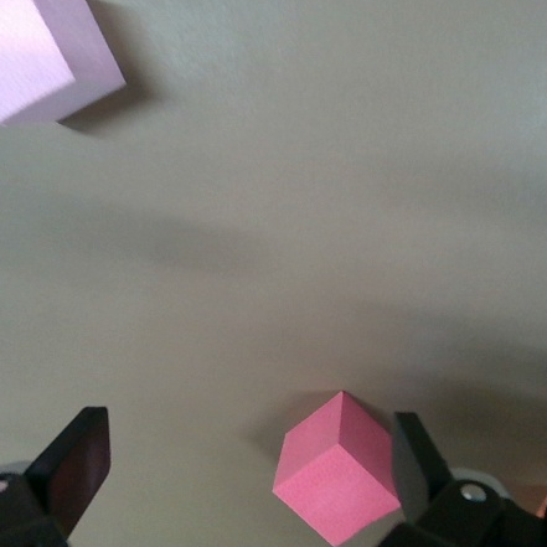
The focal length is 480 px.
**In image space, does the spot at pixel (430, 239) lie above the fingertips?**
Yes.

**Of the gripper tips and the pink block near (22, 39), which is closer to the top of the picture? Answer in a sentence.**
The pink block near (22, 39) is closer to the top edge than the gripper tips.

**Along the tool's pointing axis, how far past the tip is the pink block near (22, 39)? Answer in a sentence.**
The forward offset of the pink block near (22, 39) from the gripper's fingertips along the gripper's axis is 9.8 centimetres.

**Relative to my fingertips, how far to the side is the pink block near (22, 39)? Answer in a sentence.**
Taken left-right from the claw, the pink block near (22, 39) is located 12.4 centimetres to the left.

